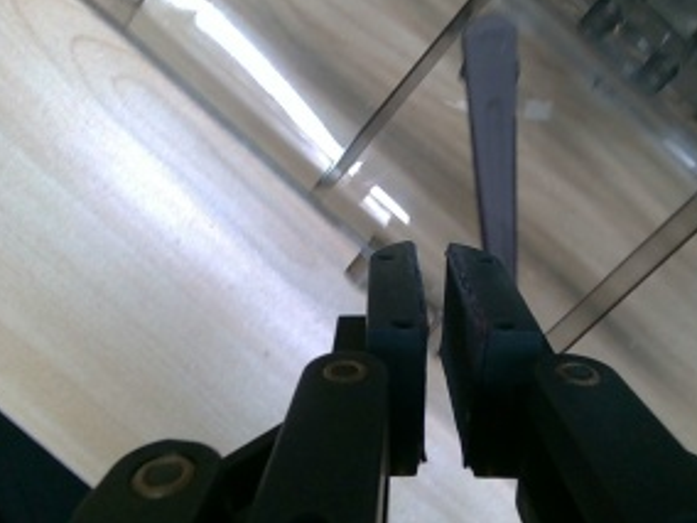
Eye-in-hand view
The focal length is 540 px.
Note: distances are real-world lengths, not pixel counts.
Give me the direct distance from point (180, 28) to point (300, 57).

47 mm

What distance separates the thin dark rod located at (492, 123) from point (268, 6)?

115 mm

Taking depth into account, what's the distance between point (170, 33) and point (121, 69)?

24 mm

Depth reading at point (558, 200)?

193 mm

